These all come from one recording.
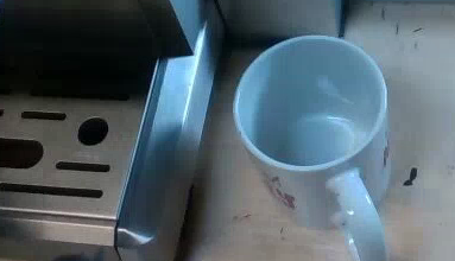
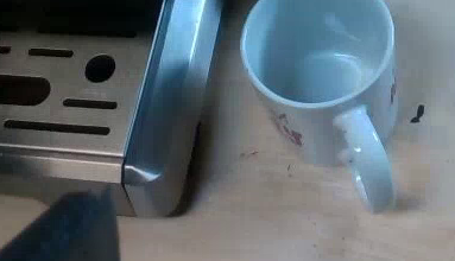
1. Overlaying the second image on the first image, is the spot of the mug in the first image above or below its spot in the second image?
below
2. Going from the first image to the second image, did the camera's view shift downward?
yes
